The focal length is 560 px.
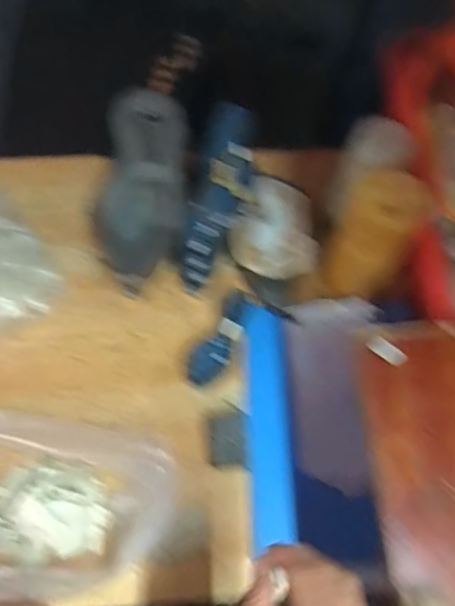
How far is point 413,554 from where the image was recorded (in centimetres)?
42.7

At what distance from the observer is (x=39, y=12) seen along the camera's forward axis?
1674mm

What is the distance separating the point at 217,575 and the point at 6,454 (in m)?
0.28

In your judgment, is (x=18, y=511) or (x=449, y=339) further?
(x=18, y=511)

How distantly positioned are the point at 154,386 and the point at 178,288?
5.35 inches

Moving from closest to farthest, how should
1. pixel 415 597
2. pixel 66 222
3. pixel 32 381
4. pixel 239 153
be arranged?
pixel 415 597 < pixel 239 153 < pixel 32 381 < pixel 66 222

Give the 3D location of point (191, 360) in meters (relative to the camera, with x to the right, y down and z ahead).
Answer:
(-0.046, 0.073, 0.704)

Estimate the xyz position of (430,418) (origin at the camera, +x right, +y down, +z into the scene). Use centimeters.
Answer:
(17.4, 9.9, 47.7)

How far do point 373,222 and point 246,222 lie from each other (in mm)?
177

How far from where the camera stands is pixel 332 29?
4.790ft

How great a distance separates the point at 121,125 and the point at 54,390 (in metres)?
0.37

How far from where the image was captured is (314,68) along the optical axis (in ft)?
5.11

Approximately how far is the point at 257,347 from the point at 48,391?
0.874 feet

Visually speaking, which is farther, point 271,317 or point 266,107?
point 266,107

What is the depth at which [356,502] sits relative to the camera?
631 millimetres

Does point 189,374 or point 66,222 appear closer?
point 189,374

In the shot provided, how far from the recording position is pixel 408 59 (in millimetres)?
622

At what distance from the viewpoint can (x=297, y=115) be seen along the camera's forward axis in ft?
5.50

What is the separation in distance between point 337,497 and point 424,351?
0.754 feet

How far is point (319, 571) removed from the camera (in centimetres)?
37.8

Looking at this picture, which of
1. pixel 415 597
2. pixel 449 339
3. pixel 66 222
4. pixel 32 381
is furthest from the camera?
pixel 66 222

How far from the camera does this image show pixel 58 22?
166.0cm

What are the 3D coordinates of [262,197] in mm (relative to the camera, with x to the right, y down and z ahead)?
(47, -143, 747)
